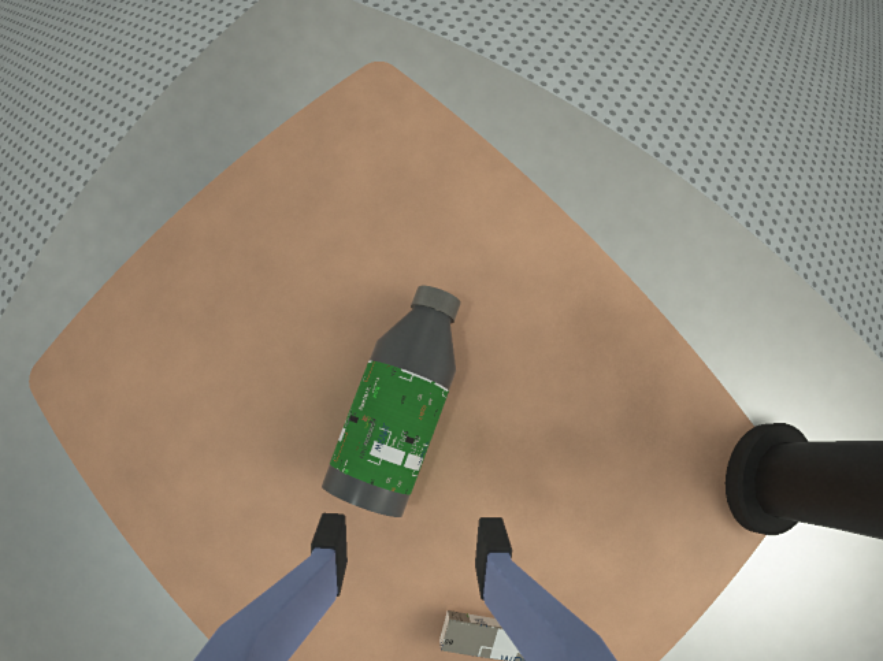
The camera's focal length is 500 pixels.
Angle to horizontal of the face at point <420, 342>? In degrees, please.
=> 26°
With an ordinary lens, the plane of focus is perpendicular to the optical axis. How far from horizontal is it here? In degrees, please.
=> 13°
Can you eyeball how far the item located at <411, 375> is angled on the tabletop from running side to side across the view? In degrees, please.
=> 70°
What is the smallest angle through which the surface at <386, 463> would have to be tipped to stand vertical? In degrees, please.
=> 75°
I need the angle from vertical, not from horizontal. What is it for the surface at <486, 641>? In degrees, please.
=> 90°
